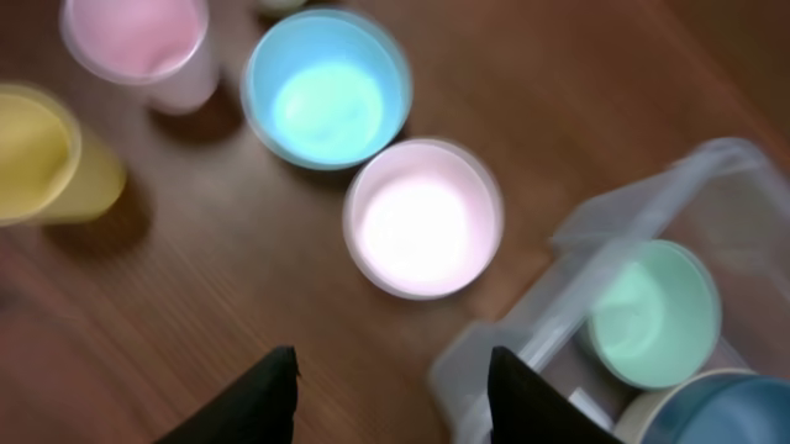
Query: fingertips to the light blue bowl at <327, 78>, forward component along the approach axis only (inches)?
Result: Counting only the direction the gripper points, the light blue bowl at <327, 78> is ahead of the jaw tips by 11.7 inches.
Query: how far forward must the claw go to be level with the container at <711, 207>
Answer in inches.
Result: In the pointing direction, the distance still to close between the jaws and the container at <711, 207> is 7.9 inches.
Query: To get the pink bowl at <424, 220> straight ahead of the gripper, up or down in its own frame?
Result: In gripper coordinates, the vertical direction toward the pink bowl at <424, 220> is down.
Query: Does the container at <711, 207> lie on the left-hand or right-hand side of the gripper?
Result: Relative to the end effector, the container at <711, 207> falls on the right.
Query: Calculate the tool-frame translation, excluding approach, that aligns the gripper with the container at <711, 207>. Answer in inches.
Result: The sideways and vertical offset from the gripper's axis to the container at <711, 207> is 9.3 inches to the right and 1.9 inches down.
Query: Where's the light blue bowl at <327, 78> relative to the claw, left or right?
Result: Relative to my fingers, the light blue bowl at <327, 78> is on my left.
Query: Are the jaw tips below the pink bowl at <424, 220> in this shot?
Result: Yep.
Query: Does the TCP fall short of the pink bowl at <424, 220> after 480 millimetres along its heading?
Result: nope
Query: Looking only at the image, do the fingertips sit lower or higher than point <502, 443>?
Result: The fingertips are higher in the image.
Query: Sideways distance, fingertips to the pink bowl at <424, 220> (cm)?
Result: Measured sideways from the fingers, the position of the pink bowl at <424, 220> is 2.5 centimetres to the right.
